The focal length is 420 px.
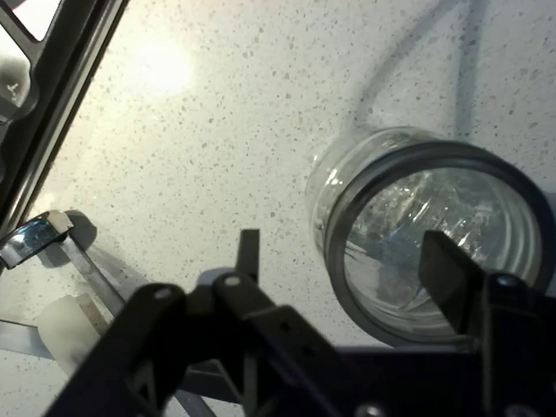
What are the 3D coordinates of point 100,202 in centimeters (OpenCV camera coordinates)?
(-14.7, -0.5, 34.5)

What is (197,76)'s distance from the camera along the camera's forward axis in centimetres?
32.1

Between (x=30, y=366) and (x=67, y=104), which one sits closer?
(x=67, y=104)

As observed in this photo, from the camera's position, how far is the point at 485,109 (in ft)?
1.051

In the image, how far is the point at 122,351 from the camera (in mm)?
91

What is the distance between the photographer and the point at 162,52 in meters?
0.318

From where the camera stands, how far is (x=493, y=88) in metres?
0.317

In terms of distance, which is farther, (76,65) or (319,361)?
(76,65)

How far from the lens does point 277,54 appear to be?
12.45 inches

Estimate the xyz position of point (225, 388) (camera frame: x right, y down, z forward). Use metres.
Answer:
(-0.044, 0.152, 0.357)

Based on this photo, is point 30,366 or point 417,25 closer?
point 417,25

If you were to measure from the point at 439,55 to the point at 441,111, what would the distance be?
4.0 cm

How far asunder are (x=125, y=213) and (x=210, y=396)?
170 millimetres

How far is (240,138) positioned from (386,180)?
169 millimetres

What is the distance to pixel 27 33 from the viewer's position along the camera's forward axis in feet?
0.917

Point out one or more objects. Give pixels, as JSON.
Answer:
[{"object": "tall glass jar", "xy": [446, 151]}]

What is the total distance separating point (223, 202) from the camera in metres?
0.342

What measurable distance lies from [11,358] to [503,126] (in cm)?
46.1
